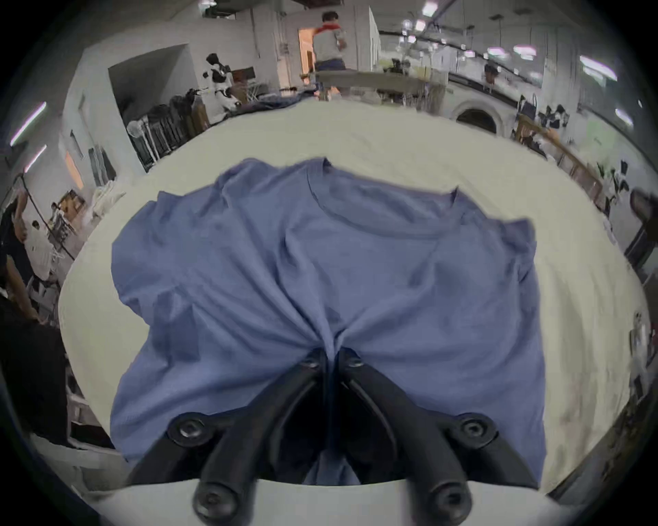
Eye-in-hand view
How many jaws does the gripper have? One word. Two
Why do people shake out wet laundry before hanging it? Shaking it out loosens creases so it dries with fewer wrinkles.
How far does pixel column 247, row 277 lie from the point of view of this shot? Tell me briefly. The camera is 17.5 centimetres from pixel column 247, row 277.
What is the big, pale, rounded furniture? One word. Table
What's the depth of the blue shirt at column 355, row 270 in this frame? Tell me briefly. Around 17.8 centimetres.
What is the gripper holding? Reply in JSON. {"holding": "blue shirt"}
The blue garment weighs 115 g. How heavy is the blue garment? It weighs 115 g.
